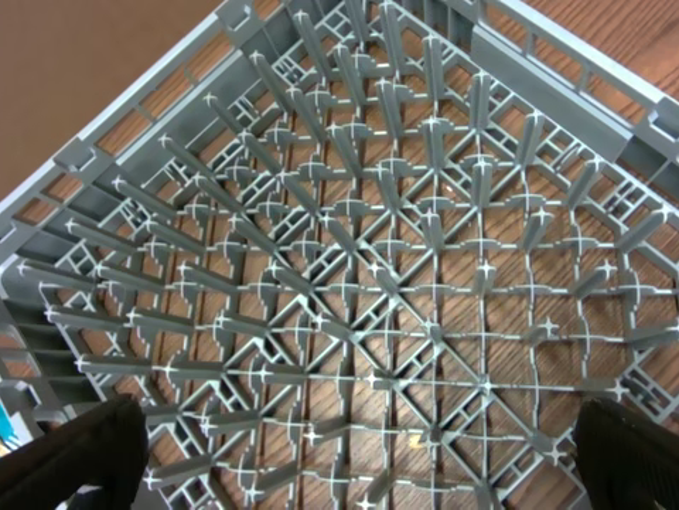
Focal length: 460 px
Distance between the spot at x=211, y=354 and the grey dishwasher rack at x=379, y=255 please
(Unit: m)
0.174 metres.
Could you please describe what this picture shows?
A close-up view from above shows an empty grey plastic rack with rows of upright pegs and a lattice base, with dark gripper fingers at the lower corners of the image.
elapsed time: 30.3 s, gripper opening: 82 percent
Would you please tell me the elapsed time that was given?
The elapsed time given is 30.3 s.
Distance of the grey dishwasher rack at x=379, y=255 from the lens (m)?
0.399 metres.
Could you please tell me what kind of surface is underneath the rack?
The rack is on a brown surface with a wood-grain look.
